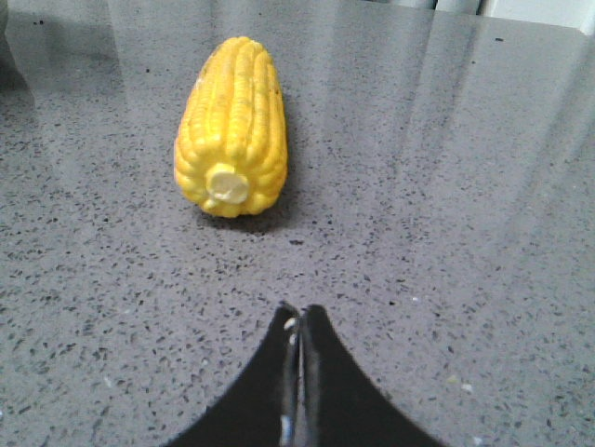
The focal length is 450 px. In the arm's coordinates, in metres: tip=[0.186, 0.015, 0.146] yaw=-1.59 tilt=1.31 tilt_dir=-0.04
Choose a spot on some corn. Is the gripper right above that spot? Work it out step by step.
Corn: at (230, 162)
Where the gripper would land: (295, 421)
Offset right in the picture ≈ -0.028 m
Offset up in the picture ≈ 0.084 m
Picture right, in the arm's axes = (cos(yaw), sin(yaw)) = (cos(-1.59), sin(-1.59)) = (-0.019, -1.000)
Picture up, in the arm's axes = (-sin(yaw), cos(yaw)) = (1.000, -0.019)
Move = offset right · picture right + offset up · picture up = -0.028 · (-0.019, -1.000) + 0.084 · (1.000, -0.019) = (0.085, 0.026) m
Goal = tip + move = (0.186, 0.015) + (0.085, 0.026) = (0.271, 0.041) m
Distance to move = √(0.085² + 0.026²) = 0.089 m
Lined up (within 0.02 m)? 0.089 ≥ 0.02, so no
